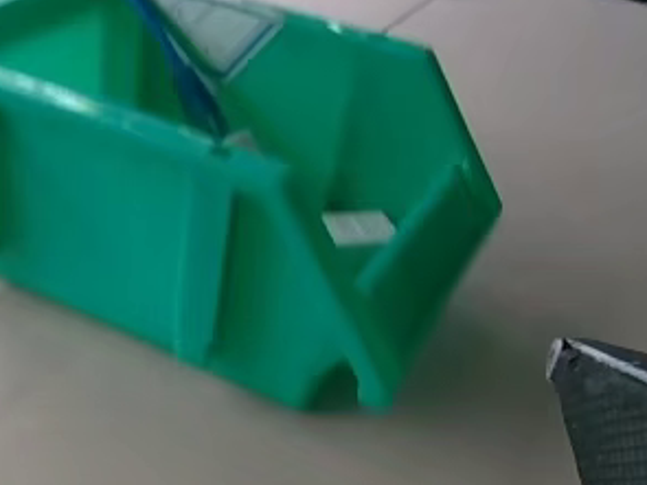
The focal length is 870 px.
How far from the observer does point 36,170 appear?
0.858ft

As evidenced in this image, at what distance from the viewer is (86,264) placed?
10.57 inches

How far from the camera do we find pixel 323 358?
0.800ft

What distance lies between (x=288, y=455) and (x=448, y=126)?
141 mm

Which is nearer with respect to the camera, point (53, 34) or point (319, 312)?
point (319, 312)

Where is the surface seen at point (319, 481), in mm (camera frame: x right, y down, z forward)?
(-1, 65, 232)

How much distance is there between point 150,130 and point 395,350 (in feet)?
0.31

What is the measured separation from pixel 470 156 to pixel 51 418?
176 millimetres

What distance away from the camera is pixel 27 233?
274mm

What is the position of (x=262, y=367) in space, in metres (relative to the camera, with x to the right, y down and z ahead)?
(-0.018, 0.037, 0.253)

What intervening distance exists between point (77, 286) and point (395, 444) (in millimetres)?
111

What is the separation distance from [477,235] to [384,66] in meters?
0.07

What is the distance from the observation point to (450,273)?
0.30 metres

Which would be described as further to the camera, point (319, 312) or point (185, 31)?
point (185, 31)

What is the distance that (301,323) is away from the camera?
24.2 cm

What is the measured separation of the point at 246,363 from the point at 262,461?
0.107 ft

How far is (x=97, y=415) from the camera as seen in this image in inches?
9.33

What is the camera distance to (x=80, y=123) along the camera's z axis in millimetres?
244

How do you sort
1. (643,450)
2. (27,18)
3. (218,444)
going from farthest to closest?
1. (27,18)
2. (218,444)
3. (643,450)

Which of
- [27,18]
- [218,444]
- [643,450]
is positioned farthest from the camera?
[27,18]

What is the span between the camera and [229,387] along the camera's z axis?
0.26 meters

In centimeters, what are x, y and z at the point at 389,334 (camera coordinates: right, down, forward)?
(1.8, 2.7, 25.3)
